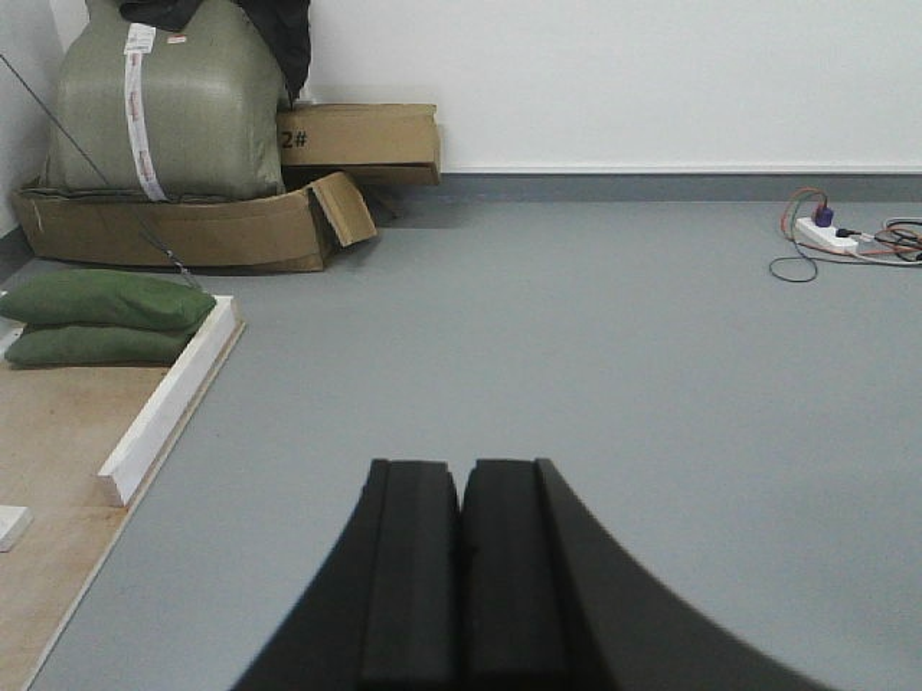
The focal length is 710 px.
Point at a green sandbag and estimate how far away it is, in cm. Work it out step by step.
Position in the image: (78, 295)
Endpoints: (106, 325), (109, 270)
Size in pixels = √((109 - 106)² + (325 - 270)²) = 55 px
Actual size ≈ 13.3 cm
Distance from the camera = focal length × actual size / size in pixels = 710 × 13.3 / 55 = 171.7 cm
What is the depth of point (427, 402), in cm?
160.1
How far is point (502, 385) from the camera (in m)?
1.65
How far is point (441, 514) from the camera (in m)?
0.12
